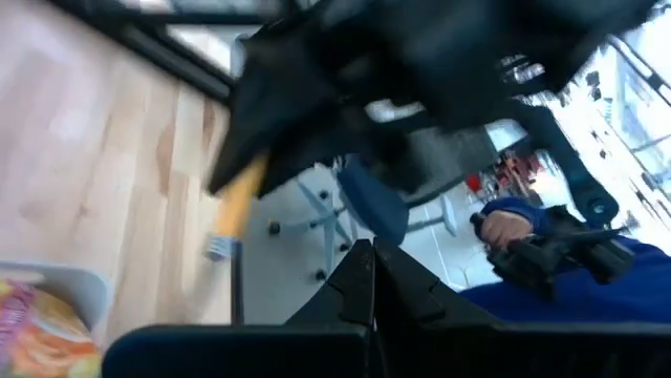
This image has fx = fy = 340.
Q: 0.8 m: is pixel (113,260) farther than that from the camera? True or false?
A: False.
Q: which is deeper pixel (177,84) or pixel (73,296)
A: For pixel (177,84) versus pixel (73,296), the deeper object is pixel (177,84).
Q: Depth to pixel (636,156), please.
A: The estimated depth of pixel (636,156) from the camera is 3.52 m.
Q: Which of pixel (15,153) and pixel (593,17) is at the front, depth-wise?
A: Between pixel (593,17) and pixel (15,153), the nearer to the camera turns out to be pixel (593,17).
Q: Pixel (269,173) is how far from the camera?
A: The estimated depth of pixel (269,173) from the camera is 0.18 m.
